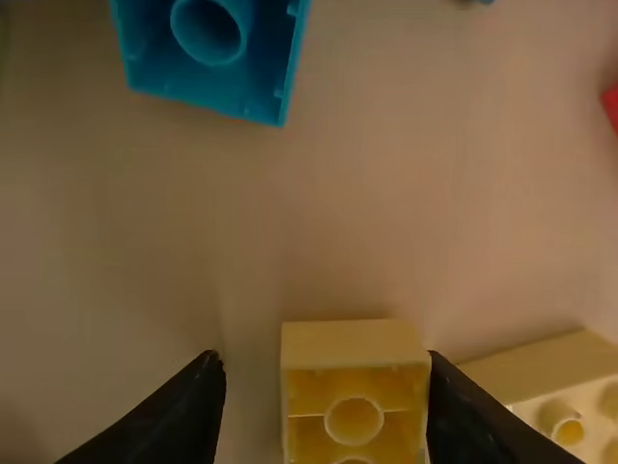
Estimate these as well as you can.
The camera is separated from the paler yellow block at 546,368 by 0.098 metres.
Looking at the point at 62,442 and the blue block at 216,64, what sits nearer the lens is the blue block at 216,64.
The point at 292,321 is at a depth of 0.103 metres.
The distance from the camera to the small yellow block at 351,344 is 0.089 metres.
Depth-wise, of the point at 210,17 and the point at 345,126, the nearer is the point at 210,17.
